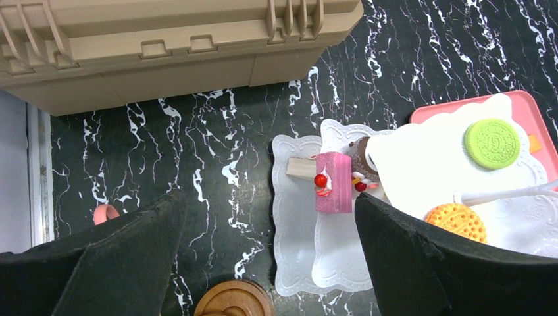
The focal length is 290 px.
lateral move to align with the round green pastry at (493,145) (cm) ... right 18.9
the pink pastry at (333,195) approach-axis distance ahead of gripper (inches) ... 3.3
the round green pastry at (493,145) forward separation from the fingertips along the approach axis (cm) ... 8.1
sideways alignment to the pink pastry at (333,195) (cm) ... right 6.6
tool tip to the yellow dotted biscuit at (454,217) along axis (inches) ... 0.9
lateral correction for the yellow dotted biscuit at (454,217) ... right
